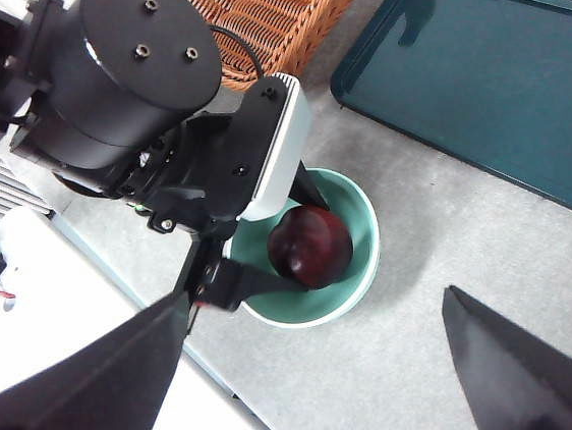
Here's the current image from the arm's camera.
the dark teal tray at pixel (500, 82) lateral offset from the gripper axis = right 6.0 inches
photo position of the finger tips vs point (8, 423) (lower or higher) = higher
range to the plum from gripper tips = 7.2 inches
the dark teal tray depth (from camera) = 14.9 inches
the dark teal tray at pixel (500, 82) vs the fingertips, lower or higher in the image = higher
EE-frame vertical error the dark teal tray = up 0.8 inches
